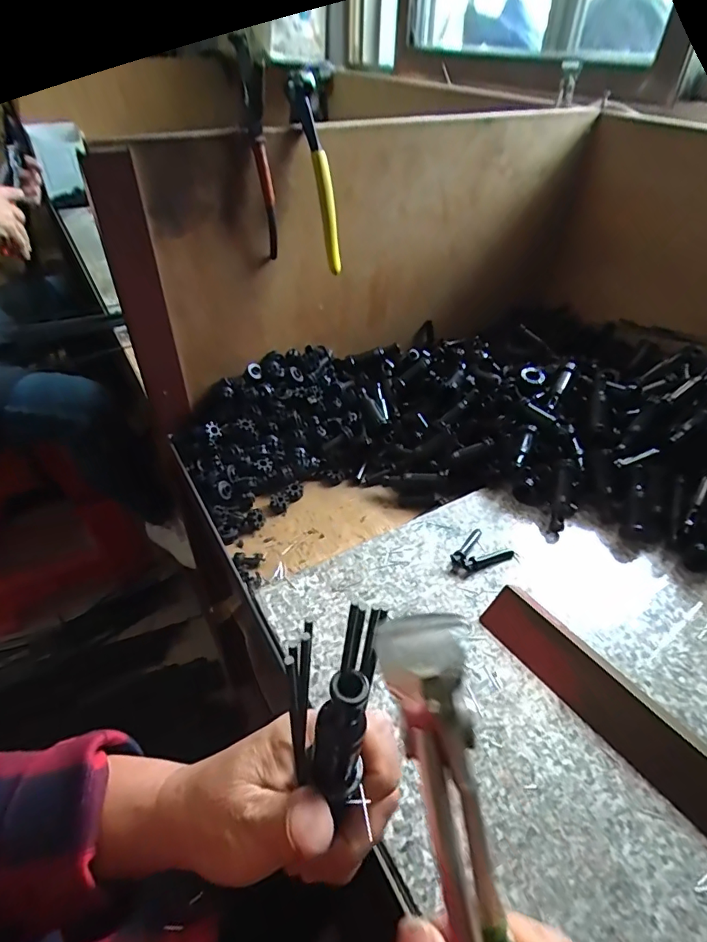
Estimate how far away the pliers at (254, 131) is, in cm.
43.0
